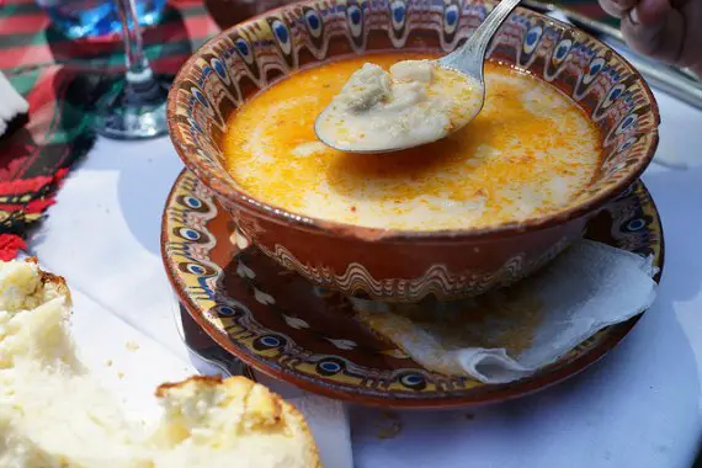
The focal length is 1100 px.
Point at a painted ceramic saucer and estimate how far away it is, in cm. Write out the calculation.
Location: (328, 323)
Edge pixels: (180, 297), (631, 326)
Span in the image = √((631 − 180)² + (326 − 297)²) = 452 px
Actual span ≈ 15.9 cm
Depth = focal length × actual span / span in the image = 1100 × 15.9 / 452 = 38.7 cm
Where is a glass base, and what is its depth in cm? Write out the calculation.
Location: (133, 110)
Edge pixels: (94, 127), (168, 92)
Span in the image = √((168 − 94)² + (127 − 92)²) = 82 px
Actual span ≈ 3.9 cm
Depth = focal length × actual span / span in the image = 1100 × 3.9 / 82 = 52.3 cm
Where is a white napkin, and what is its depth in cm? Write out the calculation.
Location: (522, 317)
Edge pixels: (399, 346), (653, 282)
Span in the image = √((653 − 399)² + (346 − 282)²) = 262 px
Actual span ≈ 9.0 cm
Depth = focal length × actual span / span in the image = 1100 × 9.0 / 262 = 37.8 cm
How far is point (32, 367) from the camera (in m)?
0.348
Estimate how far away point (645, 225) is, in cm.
41.3
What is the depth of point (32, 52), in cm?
59.8
